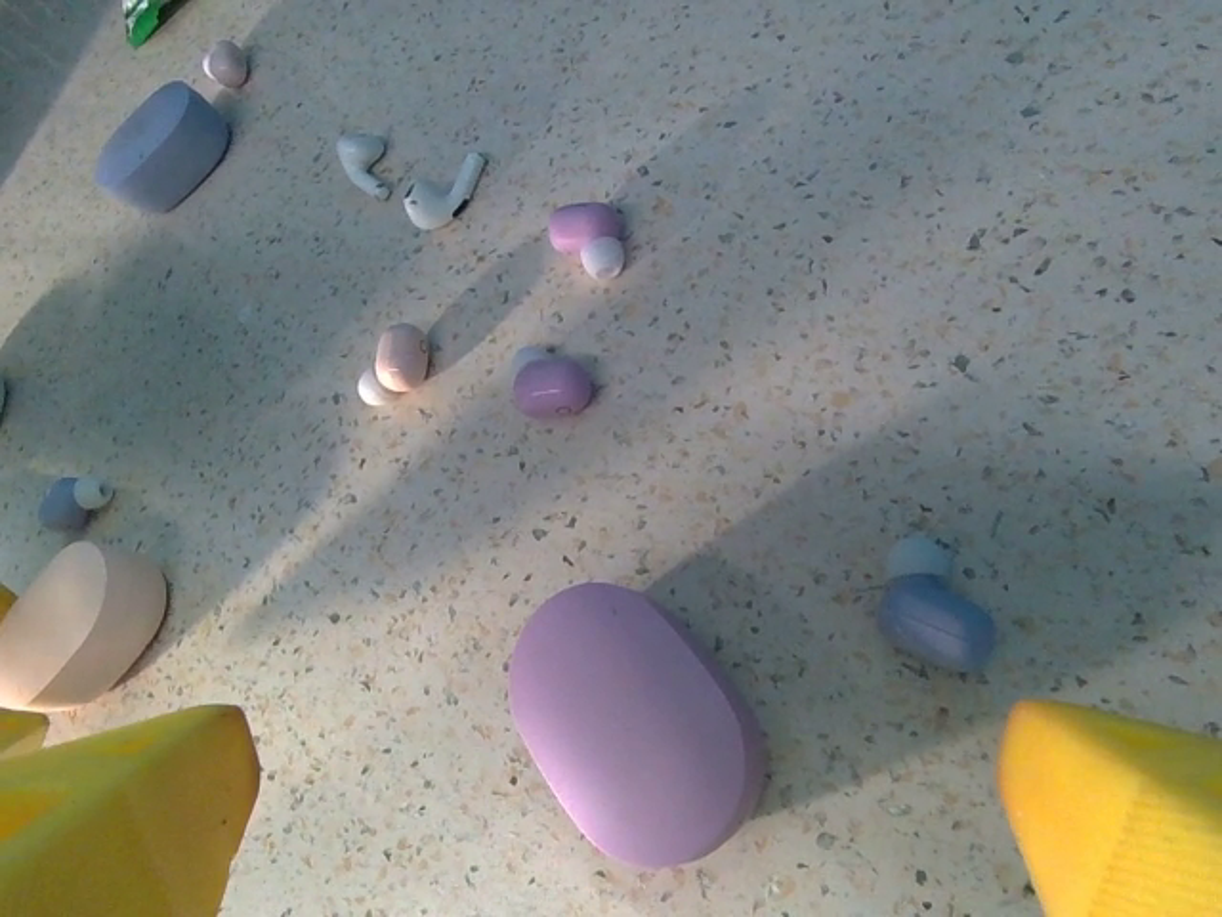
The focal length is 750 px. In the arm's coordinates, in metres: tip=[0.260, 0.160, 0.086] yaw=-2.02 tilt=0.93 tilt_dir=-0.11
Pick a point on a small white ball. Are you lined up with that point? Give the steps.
Small white ball: pixel (919, 554)
Where the gripper would land, going straight down: (741, 754)
Offset right in the picture ≈ 0.035 m
Offset up in the picture ≈ 0.037 m
Picture right, in the arm's axes = (cos(yaw), sin(yaw)) = (cos(-2.02), sin(-2.02)) = (-0.434, -0.901)
Picture up, in the arm's axes = (-sin(yaw), cos(yaw)) = (0.901, -0.434)
Move = offset right × picture right + offset up × picture up = 0.035 × (-0.434, -0.901) + 0.037 × (0.901, -0.434) = (0.018, -0.048) m
Target = tip + move = (0.260, 0.160) + (0.018, -0.048) = (0.278, 0.112) m
Distance to move = √(0.018² + (-0.048)²) = 0.051 m
Lined up (within 0.02 m)? 0.051 ≥ 0.02, so no
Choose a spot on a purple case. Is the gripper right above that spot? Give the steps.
Purple case: pixel (638, 730)
Where the gripper would land, going straight down: (741, 754)
Offset right in the picture ≈ -0.020 m
Offset up in the picture ≈ 0.005 m
Picture right, in the arm's axes = (cos(yaw), sin(yaw)) = (cos(-2.02), sin(-2.02)) = (-0.434, -0.901)
Picture up, in the arm's axes = (-sin(yaw), cos(yaw)) = (0.901, -0.434)
Move = offset right × picture right + offset up × picture up = -0.020 × (-0.434, -0.901) + 0.005 × (0.901, -0.434) = (0.013, 0.016) m
Target = tip + move = (0.260, 0.160) + (0.013, 0.016) = (0.273, 0.176) m
Distance to move = √(0.013² + 0.016²) = 0.021 m
Lined up (within 0.02 m)? 0.021 ≥ 0.02, so no
